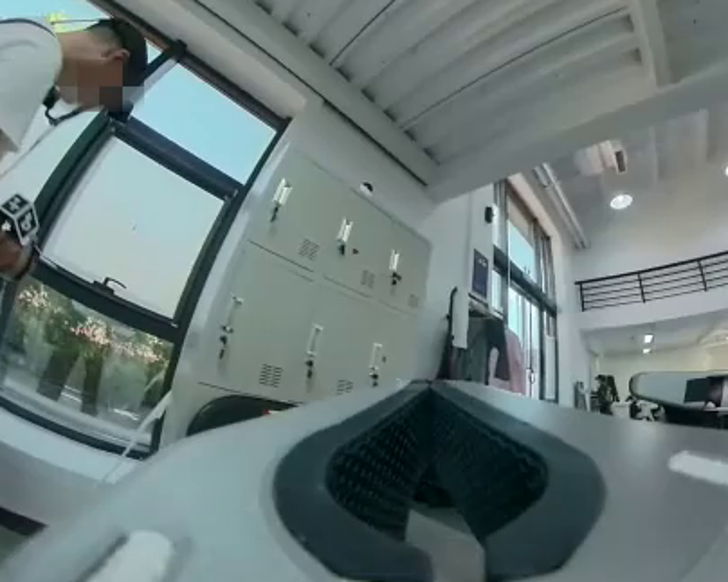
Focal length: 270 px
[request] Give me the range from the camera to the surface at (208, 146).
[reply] 1.46 m
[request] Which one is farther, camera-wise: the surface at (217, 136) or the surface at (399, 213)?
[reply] the surface at (399, 213)
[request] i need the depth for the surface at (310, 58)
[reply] 1.44 m
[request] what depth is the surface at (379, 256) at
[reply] 1.21 m
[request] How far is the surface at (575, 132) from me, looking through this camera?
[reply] 1.21 m
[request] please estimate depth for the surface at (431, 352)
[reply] 2.03 m
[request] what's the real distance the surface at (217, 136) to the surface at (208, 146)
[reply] 0.10 m
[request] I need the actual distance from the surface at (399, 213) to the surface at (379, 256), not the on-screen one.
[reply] 0.93 m
